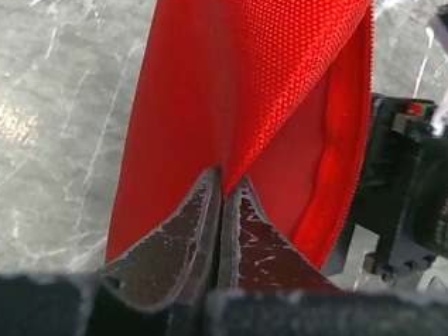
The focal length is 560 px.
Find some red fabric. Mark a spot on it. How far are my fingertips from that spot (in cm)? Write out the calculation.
Where the fingertips would meet: at (229, 185), depth ≈ 14.9 cm
Red fabric: at (267, 17), depth ≈ 13.2 cm
Ahead = object depth − fingertip depth = 13.2 − 14.9 = -1.7 cm
Right of the fingertips ≈ 1.0 cm
Down from the fingertips ≈ -4.2 cm
Straight-line distance = √(ahead² + right² + down²) = √((-1.7)² + 1.0² + (-4.2)²) = 4.6 cm
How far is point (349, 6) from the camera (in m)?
0.13
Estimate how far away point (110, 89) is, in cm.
35.0
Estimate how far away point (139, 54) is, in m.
0.36
